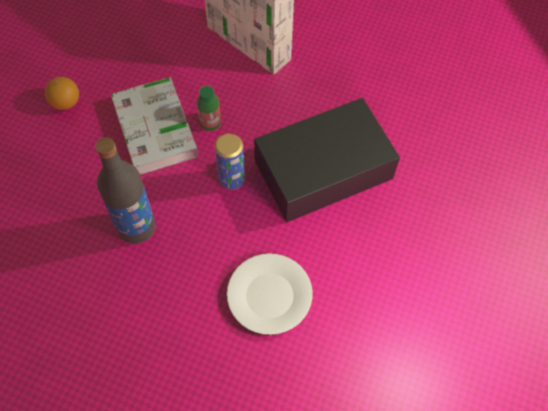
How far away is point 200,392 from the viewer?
1.244m

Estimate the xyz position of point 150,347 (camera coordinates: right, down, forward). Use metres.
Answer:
(-0.225, 0.258, 1.280)

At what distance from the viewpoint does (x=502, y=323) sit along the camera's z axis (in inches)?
51.45

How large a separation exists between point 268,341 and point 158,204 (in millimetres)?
358

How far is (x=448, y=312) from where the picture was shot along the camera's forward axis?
4.317 ft

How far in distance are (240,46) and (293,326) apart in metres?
0.660

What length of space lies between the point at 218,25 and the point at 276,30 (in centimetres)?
19.6

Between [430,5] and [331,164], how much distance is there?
1.836ft

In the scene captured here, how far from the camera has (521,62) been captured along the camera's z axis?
5.202 ft

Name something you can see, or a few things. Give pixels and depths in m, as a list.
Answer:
- can (229, 161): 1.326 m
- bottle (208, 109): 1.425 m

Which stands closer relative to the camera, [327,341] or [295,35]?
[327,341]

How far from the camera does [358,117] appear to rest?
55.45 inches

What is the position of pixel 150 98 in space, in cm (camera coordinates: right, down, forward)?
(-26.3, -22.8, 149.3)

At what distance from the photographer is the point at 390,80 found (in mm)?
1561

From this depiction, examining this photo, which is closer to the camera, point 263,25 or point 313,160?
point 313,160

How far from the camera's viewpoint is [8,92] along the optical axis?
5.038 ft

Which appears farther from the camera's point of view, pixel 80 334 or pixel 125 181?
pixel 80 334

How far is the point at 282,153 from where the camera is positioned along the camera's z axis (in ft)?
4.489
